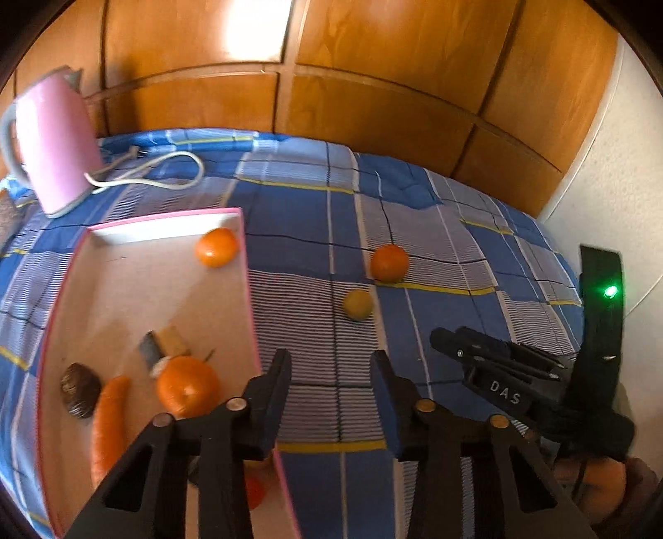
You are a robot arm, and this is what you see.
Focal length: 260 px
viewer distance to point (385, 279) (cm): 25.0
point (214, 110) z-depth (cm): 34.4
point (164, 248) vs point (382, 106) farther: point (382, 106)
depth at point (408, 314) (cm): 23.9
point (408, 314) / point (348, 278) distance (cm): 6.9
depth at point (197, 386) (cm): 12.7
